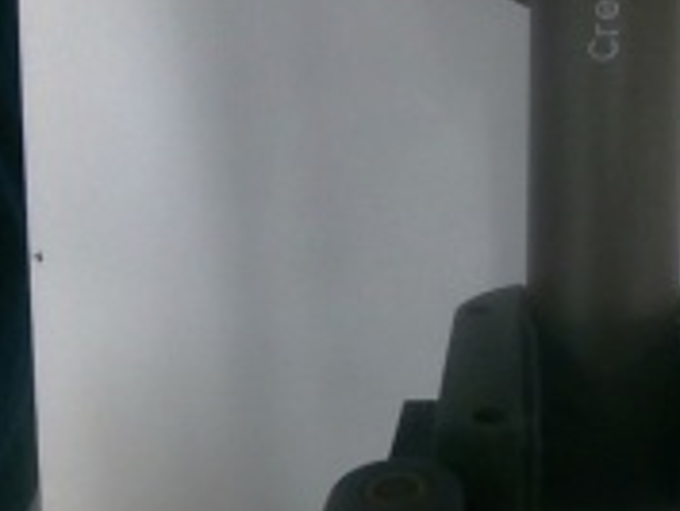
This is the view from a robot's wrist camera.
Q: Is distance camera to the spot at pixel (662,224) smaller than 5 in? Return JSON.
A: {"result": true}
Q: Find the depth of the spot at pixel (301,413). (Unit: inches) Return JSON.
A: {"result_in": 6.7}
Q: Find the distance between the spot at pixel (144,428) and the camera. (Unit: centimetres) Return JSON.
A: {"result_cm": 18.0}
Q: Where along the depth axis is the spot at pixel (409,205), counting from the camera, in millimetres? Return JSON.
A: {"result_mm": 160}
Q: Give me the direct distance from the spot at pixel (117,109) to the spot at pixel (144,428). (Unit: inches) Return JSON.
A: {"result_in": 2.5}
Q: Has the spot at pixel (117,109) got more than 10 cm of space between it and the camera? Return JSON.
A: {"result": true}
